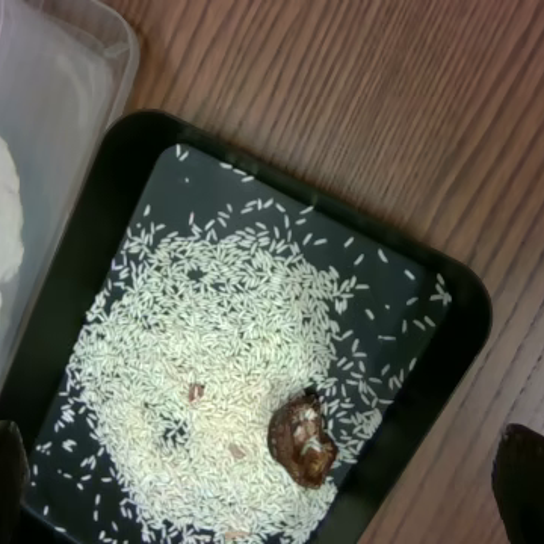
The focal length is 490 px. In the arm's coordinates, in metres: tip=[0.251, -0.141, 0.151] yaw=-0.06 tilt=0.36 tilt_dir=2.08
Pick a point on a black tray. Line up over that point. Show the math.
Black tray: at (148, 133)
Going straight down, the gripper lands at: (321, 300)
Error right in the image ≈ -0.084 m
Error up in the image ≈ 0.082 m
Image right, in the arm's axes = (cos(yaw), sin(yaw)) = (cos(-0.06), sin(-0.06)) = (0.998, -0.060)
Image up, in the arm's axes = (-sin(yaw), cos(yaw)) = (0.060, 0.998)
Move = error right × image right + error up × image up = -0.084 × (0.998, -0.060) + 0.082 × (0.060, 0.998) = (-0.079, 0.087) m
New position = tip + move = (0.251, -0.141) + (-0.079, 0.087) = (0.172, -0.054) m
Distance to move = √((-0.079)² + 0.087²) = 0.118 m
Lined up already (within 0.02 m)? 0.118 ≥ 0.02, so no
